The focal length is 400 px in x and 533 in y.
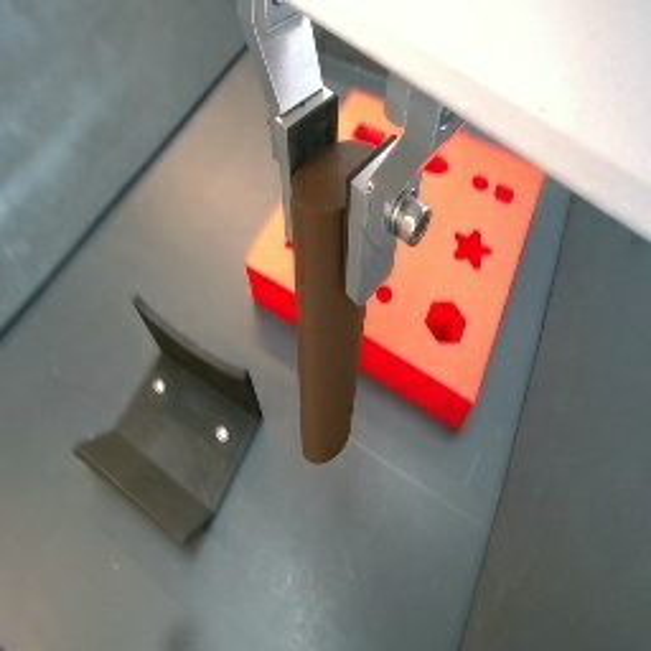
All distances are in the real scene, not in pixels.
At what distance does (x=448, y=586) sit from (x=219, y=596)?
7.15 inches

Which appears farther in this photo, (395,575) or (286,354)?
(286,354)

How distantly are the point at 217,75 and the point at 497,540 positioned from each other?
56.5cm

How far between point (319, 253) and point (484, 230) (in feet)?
0.989

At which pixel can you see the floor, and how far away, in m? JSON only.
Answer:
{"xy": [413, 443], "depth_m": 0.356}

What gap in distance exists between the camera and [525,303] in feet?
1.335

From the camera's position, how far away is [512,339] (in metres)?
0.392

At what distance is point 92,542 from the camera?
33.4 cm

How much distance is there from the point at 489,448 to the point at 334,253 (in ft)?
0.914

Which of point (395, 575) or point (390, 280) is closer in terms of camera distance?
point (395, 575)

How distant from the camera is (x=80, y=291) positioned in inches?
17.34

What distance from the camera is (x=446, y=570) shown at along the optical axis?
31.4 cm

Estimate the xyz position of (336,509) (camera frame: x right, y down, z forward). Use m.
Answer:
(0.016, 0.118, 0.337)

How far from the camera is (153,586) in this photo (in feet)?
1.048

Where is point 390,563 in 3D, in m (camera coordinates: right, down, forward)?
(0.058, 0.144, 0.318)

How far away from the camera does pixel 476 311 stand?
1.144ft

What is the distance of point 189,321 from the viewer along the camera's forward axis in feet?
1.373

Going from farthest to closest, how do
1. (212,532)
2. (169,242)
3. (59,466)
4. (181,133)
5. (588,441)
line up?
(181,133) > (169,242) > (59,466) > (212,532) > (588,441)
